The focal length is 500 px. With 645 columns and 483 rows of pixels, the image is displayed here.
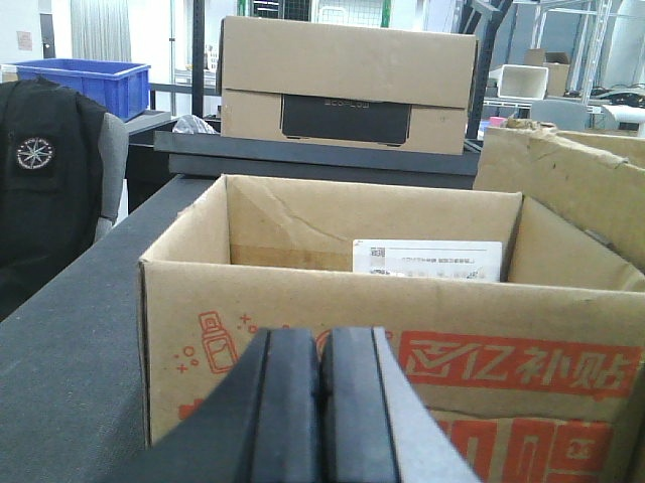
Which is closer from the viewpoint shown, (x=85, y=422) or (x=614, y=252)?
(x=614, y=252)

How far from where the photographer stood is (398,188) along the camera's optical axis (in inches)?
13.51

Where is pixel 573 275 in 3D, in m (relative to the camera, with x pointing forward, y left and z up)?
(0.280, -0.146, -0.032)

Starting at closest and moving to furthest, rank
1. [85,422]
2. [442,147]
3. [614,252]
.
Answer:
[614,252]
[85,422]
[442,147]

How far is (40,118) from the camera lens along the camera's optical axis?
1020 millimetres

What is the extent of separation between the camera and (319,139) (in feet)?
3.205

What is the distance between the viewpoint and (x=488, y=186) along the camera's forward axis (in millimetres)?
415

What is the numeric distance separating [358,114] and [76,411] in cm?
74.9

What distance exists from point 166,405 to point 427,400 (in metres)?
0.111

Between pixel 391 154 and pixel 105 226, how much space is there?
0.626 m

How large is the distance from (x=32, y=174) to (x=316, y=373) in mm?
1075

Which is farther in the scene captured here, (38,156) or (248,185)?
(38,156)

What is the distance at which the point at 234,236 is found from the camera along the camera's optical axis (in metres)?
0.344

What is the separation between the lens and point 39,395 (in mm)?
347

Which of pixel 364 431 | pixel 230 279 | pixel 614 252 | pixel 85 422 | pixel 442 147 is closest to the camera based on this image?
pixel 364 431

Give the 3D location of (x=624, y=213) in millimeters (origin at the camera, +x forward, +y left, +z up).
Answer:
(249, -155, 2)

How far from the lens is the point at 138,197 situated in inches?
52.48

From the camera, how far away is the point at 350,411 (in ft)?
0.247

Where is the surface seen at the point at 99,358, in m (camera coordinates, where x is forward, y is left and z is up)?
(0.394, 0.167, -0.111)

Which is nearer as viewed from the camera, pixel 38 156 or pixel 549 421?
pixel 549 421

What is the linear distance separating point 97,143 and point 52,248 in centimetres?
23.4

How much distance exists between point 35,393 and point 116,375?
5.3 centimetres

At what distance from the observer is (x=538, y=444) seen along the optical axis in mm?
215
